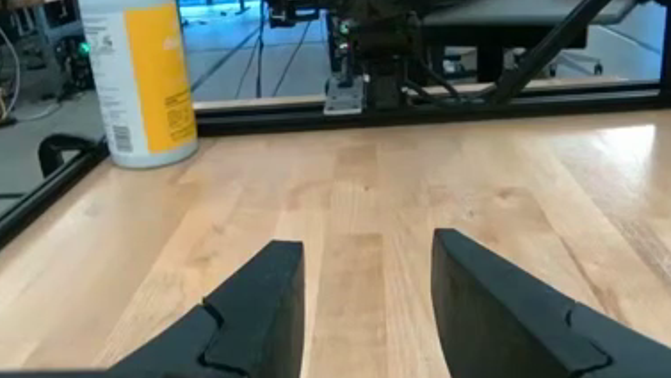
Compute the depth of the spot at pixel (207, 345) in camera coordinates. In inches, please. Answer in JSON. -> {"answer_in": 2.6}
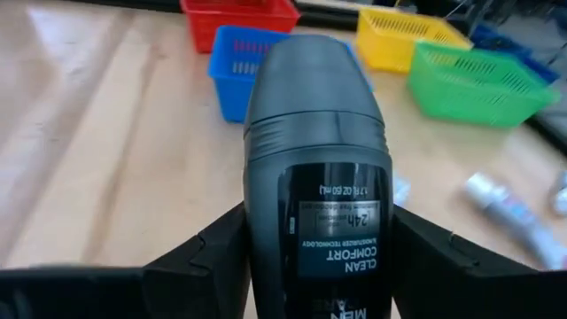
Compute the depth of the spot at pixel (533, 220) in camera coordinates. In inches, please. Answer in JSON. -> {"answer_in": 9.3}
